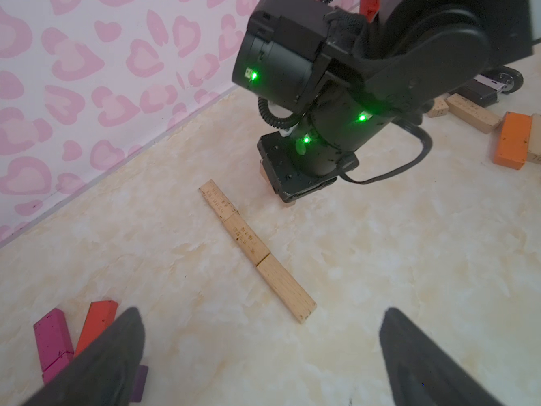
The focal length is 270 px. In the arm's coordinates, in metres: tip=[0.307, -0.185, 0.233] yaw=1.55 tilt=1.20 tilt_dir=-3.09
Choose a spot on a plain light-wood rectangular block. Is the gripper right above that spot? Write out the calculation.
Plain light-wood rectangular block: pixel (279, 278)
Spot straight below the gripper: (306, 387)
Error right in the image ≈ -0.020 m
Error up in the image ≈ 0.094 m
Image right, in the arm's axes = (cos(yaw), sin(yaw)) = (cos(1.55), sin(1.55)) = (0.021, 1.000)
Image up, in the arm's axes = (-sin(yaw), cos(yaw)) = (-1.000, 0.021)
Move = error right · image right + error up · image up = -0.020 · (0.021, 1.000) + 0.094 · (-1.000, 0.021) = (-0.094, -0.018) m
Target = tip + move = (0.307, -0.185) + (-0.094, -0.018) = (0.213, -0.203) m
Distance to move = √((-0.094)² + (-0.018)²) = 0.096 m
Lined up (within 0.02 m)? 0.096 ≥ 0.02, so no
